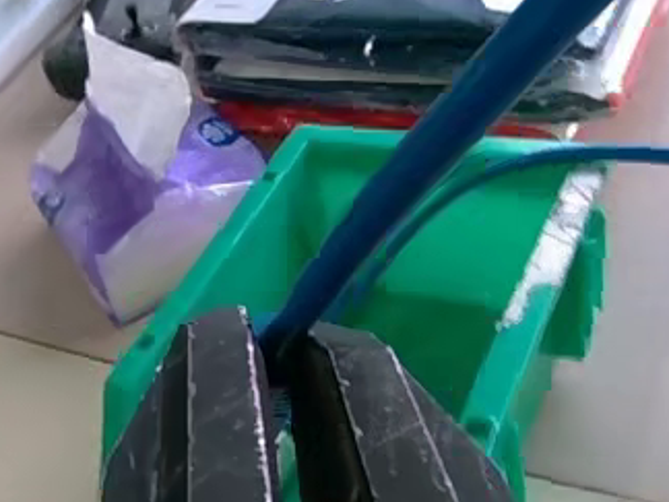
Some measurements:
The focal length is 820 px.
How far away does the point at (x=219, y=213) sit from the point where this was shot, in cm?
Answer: 35.1 centimeters.
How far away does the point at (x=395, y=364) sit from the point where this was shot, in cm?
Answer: 9.1 centimeters.
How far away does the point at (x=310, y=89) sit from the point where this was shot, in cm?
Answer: 39.9 centimeters.
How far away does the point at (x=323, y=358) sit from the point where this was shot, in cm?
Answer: 9.2 centimeters.
